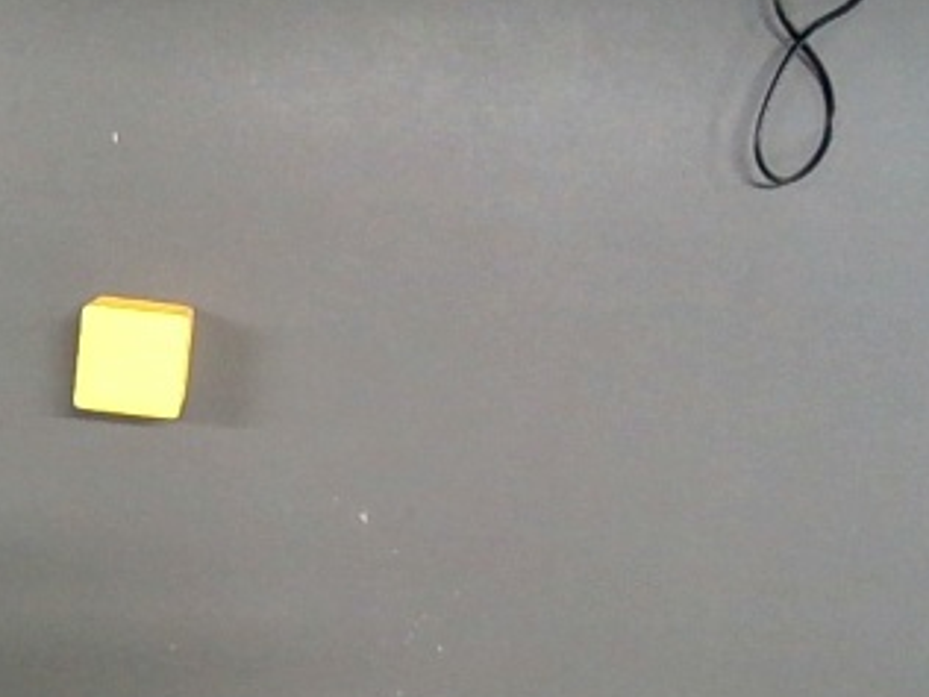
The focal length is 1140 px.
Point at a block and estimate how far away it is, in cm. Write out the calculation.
Location: (133, 339)
Opposite edges: (126, 416), (139, 302)
Span in pixels = sqrt((139 - 126)^2 + (416 - 302)^2) = 115 px
Actual span: about 5.5 cm
Distance = focal length * actual span / span in pixels = 1140 * 5.5 / 115 = 54.5 cm
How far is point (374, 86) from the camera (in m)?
0.58
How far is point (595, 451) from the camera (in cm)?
61.8
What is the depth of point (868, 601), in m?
0.64
